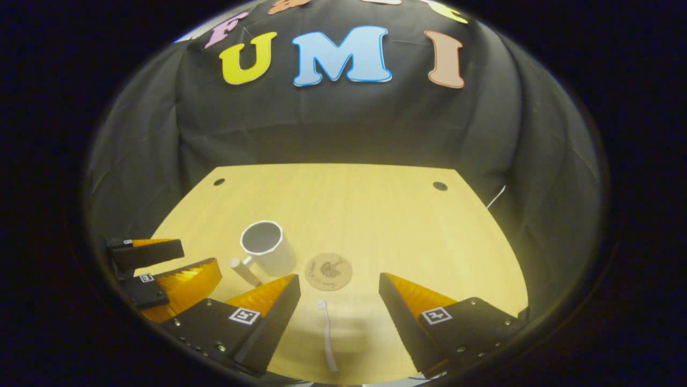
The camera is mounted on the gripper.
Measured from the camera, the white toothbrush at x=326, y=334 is 7.8 in away.
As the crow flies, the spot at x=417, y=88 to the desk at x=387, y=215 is 22.6 in.
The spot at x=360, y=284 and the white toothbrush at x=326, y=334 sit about 4.4 in from each other.
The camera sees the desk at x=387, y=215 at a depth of 16.3 in.
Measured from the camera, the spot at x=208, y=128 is 25.4 in away.
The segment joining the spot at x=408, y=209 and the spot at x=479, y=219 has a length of 8.6 in.
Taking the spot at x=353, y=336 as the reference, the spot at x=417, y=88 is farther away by 11.0 in.
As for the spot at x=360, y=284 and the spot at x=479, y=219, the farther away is the spot at x=479, y=219.
